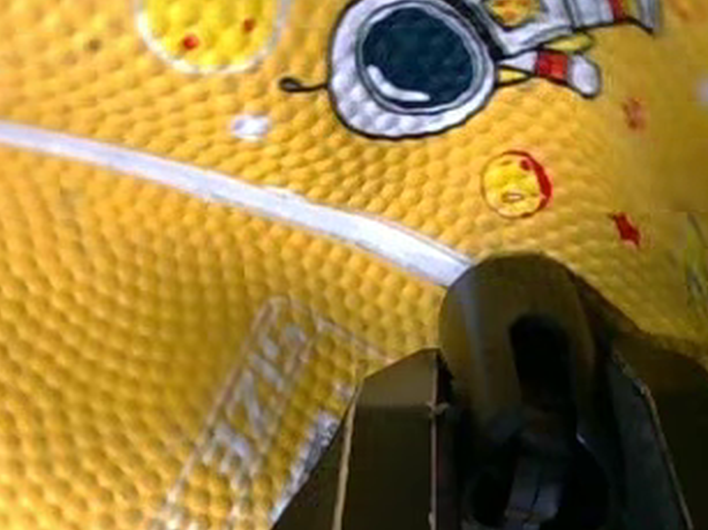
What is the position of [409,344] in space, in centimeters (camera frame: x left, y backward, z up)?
(-0.6, -10.1, -0.9)

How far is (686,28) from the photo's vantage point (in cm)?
7.4

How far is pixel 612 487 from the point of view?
0.272 ft

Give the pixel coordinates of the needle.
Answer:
(515, 521)

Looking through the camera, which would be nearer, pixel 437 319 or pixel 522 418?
pixel 522 418

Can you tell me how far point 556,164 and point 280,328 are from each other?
0.034 meters

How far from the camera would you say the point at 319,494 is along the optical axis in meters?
0.073

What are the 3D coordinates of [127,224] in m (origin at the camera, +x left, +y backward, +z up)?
(0.023, -0.096, 0.004)

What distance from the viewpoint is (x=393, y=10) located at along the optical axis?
0.288 feet

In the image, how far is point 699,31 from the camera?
73 mm

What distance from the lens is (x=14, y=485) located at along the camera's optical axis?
0.283ft

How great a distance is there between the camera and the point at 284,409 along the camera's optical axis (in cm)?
9.7

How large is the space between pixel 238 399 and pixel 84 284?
0.76 inches

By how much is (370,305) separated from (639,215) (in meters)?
0.031

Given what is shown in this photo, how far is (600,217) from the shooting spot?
95 mm
